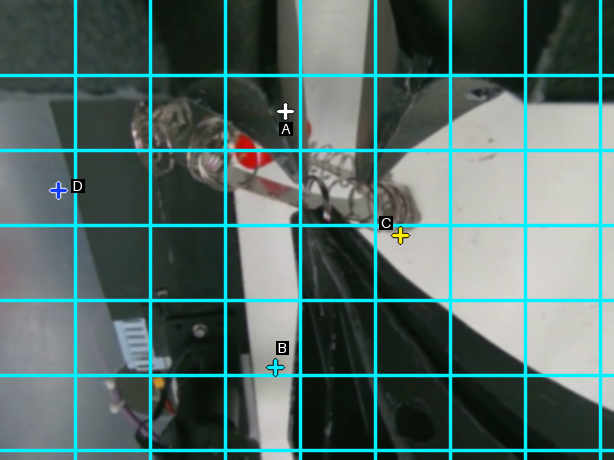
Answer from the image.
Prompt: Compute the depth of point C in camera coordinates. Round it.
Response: About 0.40 metres.

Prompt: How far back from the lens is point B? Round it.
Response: About 0.46 metres.

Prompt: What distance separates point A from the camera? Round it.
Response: About 0.08 metres.

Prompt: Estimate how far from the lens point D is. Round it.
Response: About 0.35 metres.

